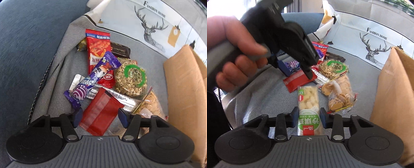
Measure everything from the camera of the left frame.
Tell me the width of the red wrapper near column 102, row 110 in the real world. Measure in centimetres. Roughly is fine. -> about 5 cm
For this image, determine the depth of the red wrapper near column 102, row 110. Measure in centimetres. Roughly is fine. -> about 17 cm
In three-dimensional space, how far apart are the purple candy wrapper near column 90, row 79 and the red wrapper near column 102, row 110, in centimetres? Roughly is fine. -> about 6 cm
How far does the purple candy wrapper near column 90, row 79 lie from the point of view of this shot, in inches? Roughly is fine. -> about 6 in
